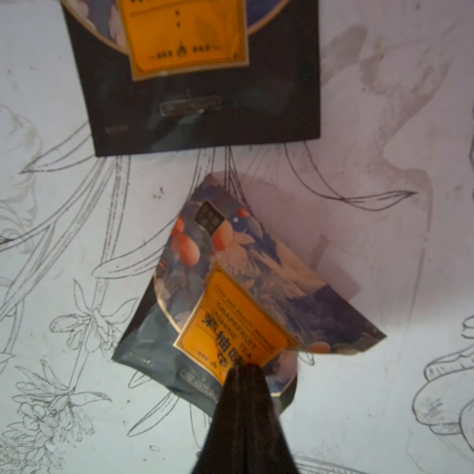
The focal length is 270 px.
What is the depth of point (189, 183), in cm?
9.5
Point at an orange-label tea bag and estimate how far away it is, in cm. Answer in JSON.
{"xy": [183, 35], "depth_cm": 7.8}
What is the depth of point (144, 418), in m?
0.129
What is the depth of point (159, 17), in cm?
7.7
